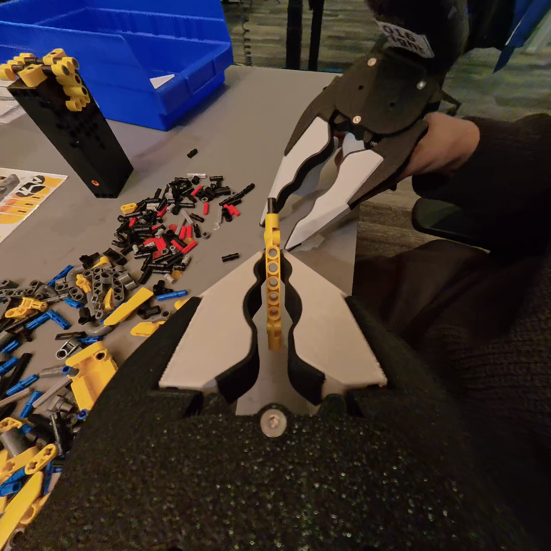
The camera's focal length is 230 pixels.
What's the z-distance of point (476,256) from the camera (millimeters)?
Approximately 311 mm.

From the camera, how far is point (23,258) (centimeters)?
Approximately 22.2 cm.

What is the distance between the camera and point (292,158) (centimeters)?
Approximately 20.5 cm.

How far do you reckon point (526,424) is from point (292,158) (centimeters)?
Approximately 23.5 cm.

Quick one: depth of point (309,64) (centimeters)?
Approximately 210.0 cm.

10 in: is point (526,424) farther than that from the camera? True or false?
False.

